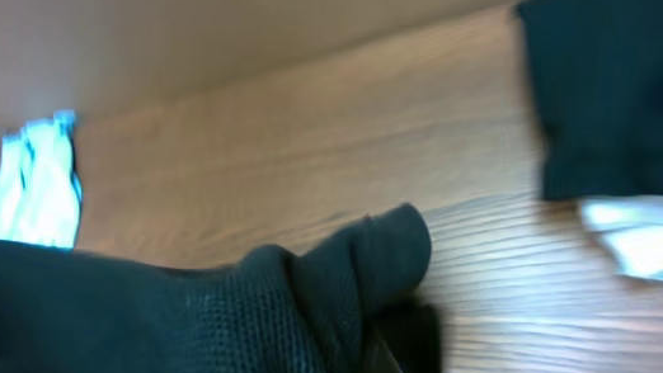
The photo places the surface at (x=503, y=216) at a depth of 416 mm.
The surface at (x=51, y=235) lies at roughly 685 mm from the camera.
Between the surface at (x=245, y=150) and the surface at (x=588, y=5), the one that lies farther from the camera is the surface at (x=245, y=150).
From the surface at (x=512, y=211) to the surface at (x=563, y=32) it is 173 mm.
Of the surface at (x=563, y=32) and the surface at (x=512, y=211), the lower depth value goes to the surface at (x=563, y=32).
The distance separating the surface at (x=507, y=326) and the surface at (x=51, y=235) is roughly 698 mm.
